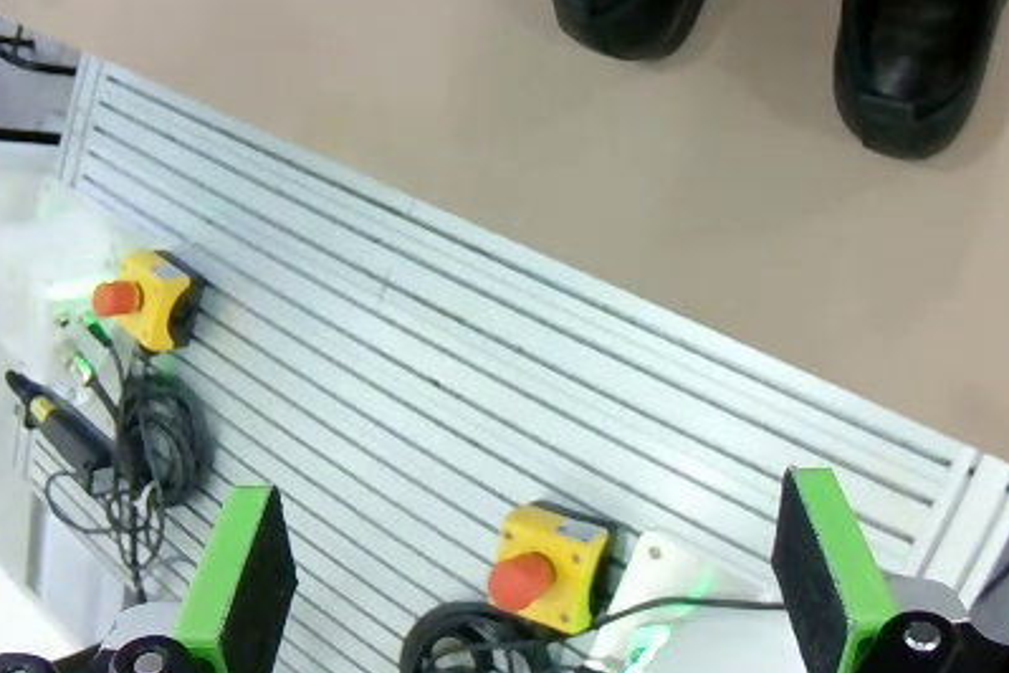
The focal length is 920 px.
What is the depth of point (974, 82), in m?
0.367
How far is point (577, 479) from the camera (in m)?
0.699
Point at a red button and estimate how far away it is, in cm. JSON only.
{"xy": [522, 578], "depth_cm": 62.2}
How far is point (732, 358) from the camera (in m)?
0.638
